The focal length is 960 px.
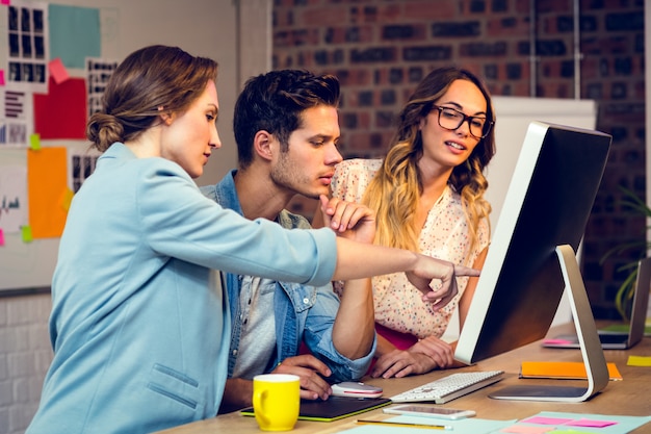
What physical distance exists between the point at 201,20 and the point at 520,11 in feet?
5.06

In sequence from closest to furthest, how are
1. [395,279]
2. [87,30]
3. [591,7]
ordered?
[395,279], [87,30], [591,7]

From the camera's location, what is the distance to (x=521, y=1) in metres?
4.68

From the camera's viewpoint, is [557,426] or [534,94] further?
[534,94]

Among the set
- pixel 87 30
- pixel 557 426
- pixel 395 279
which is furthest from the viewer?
pixel 87 30

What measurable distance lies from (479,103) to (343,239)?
1.20 meters

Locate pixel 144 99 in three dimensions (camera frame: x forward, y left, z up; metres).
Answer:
(1.73, 0.33, 0.21)

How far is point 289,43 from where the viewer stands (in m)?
5.11

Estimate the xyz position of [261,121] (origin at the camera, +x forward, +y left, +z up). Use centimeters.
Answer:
(221, 15, 22)

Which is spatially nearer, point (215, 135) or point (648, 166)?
point (215, 135)

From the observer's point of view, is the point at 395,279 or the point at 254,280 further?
the point at 395,279

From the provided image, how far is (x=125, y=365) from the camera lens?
1606mm

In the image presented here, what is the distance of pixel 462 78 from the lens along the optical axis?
2811mm

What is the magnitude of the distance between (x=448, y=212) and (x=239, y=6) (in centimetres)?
242

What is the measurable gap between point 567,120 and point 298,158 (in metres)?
2.21

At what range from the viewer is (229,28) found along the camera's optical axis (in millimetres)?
4684

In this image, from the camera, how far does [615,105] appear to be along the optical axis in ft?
14.9

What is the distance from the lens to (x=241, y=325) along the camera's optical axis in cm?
209

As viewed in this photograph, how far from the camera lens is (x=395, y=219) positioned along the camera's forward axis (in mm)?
2695

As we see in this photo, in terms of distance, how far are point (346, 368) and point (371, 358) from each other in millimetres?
64

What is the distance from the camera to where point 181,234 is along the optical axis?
158cm

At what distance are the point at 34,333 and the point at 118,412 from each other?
6.99 feet

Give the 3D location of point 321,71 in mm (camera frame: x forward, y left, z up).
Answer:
(5070, 19, 767)
